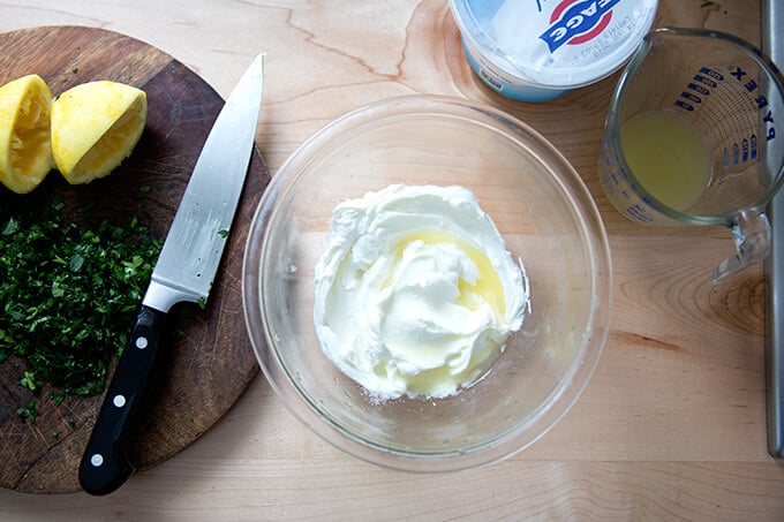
Need depth of point (341, 257) from the camera. Use centimeters. Use a full sentence.
Looking through the camera, point (341, 257) is about 50.2cm away.

What depth would a depth sensor at the camera report for the squeezed lemon half at pixel (96, 128) in centimeters? Use a full sentence.
The squeezed lemon half at pixel (96, 128) sits 49.3cm from the camera.

Compute the depth of the black knife handle at pixel (122, 407) in camera coordinates. Use centimeters. Use a full sentence.
Looking through the camera, the black knife handle at pixel (122, 407) is about 49.2cm away.

Estimate the distance between the camera and the glass mixing bowl at pixel (529, 234). Use centimeters. Use a full sentence.
The range from the camera to the glass mixing bowl at pixel (529, 234) is 53.0cm.

Need depth of the bowl rim at pixel (502, 440) from the camera. Use centimeters. Use a full sentence.
The bowl rim at pixel (502, 440) is at a depth of 48.7cm.

Report the depth value at the white yogurt mound at pixel (415, 290). Use centimeters. Use a full sentence.
From where the picture was taken, the white yogurt mound at pixel (415, 290) is about 49.8cm away.

Measure the straight-line distance from the chef's knife at pixel (175, 275) to the white yogurt mound at pixel (415, 290). Use centimeters. Use a full sentence.
The white yogurt mound at pixel (415, 290) lies at a distance from the chef's knife at pixel (175, 275) of about 14.2cm.

